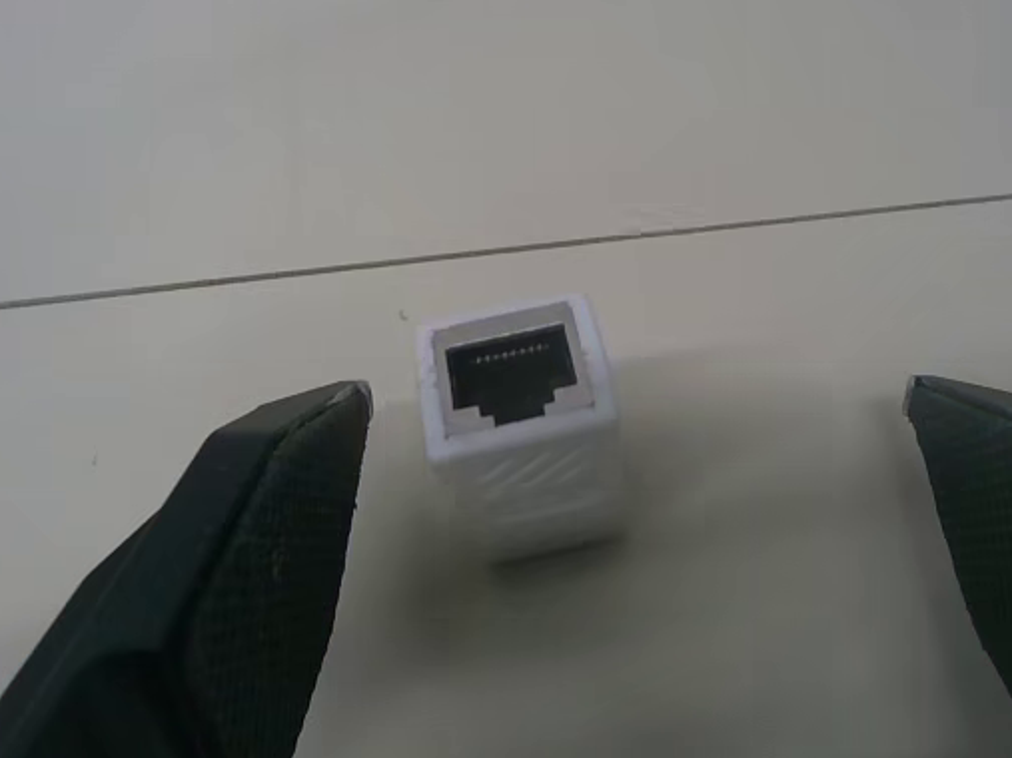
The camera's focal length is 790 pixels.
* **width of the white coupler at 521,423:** 0.8 in
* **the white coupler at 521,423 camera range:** 3.4 in
